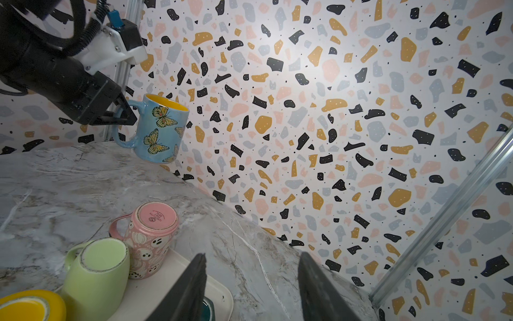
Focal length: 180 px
> From fingertips to the pink mug at (154, 218), what's the distance?
(A) 65.3 cm (B) 32.8 cm
(B) 32.8 cm
> For alignment with the blue butterfly mug at (155, 142), is a left correction of the hand required?
(A) No (B) Yes
(B) Yes
> How far from the camera would you say the blue butterfly mug at (155, 142) is?
(A) 34.4 cm (B) 96.9 cm (C) 57.8 cm
(A) 34.4 cm
